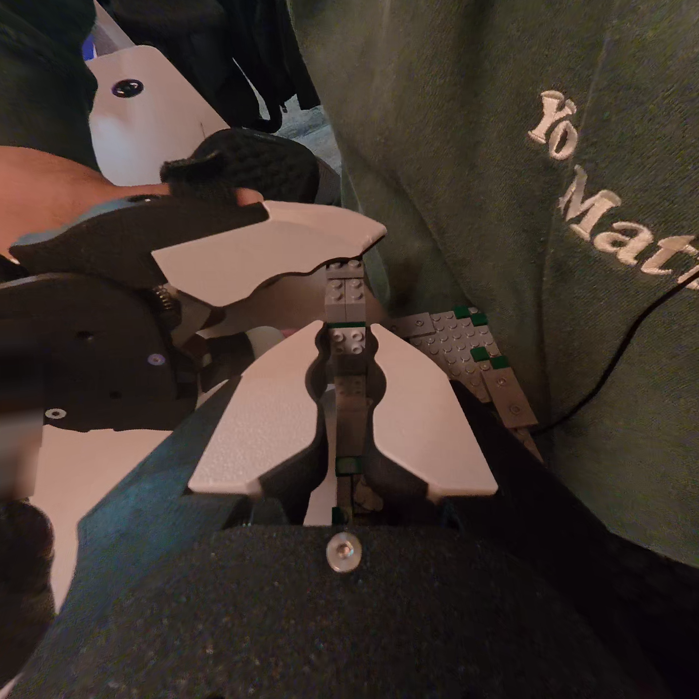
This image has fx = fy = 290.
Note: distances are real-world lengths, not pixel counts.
<question>What is the Euclidean distance between pixel (8, 533) and pixel (687, 64)?</question>
<answer>208 millimetres</answer>
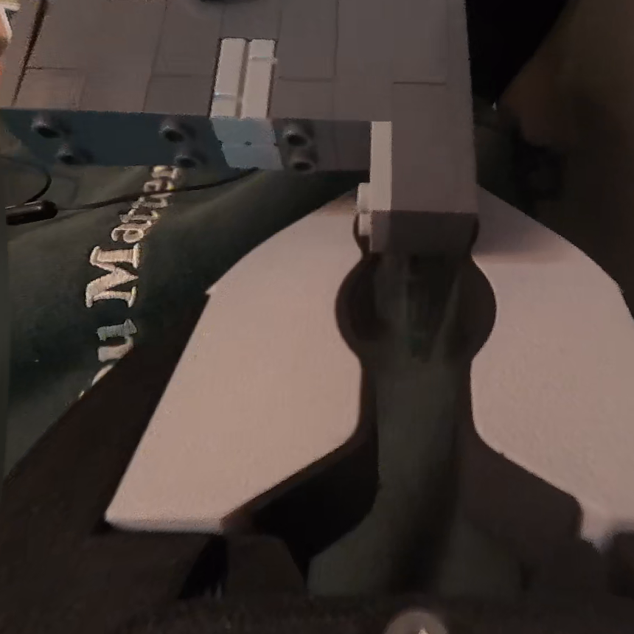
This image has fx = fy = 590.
<question>What is the Euclidean distance between pixel (267, 492) and pixel (97, 258)?</question>
<answer>164 millimetres</answer>
